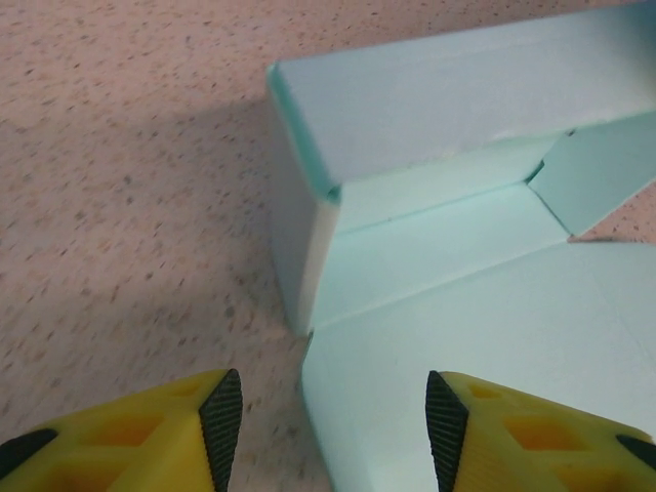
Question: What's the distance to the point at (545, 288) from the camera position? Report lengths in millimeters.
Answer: Approximately 192 mm

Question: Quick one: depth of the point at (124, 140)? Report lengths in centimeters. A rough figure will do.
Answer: Approximately 20 cm

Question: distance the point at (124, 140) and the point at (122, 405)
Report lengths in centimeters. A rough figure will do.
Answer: Approximately 17 cm

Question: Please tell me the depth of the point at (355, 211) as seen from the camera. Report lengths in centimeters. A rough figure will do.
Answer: Approximately 19 cm

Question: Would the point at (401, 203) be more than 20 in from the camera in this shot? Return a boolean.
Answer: False

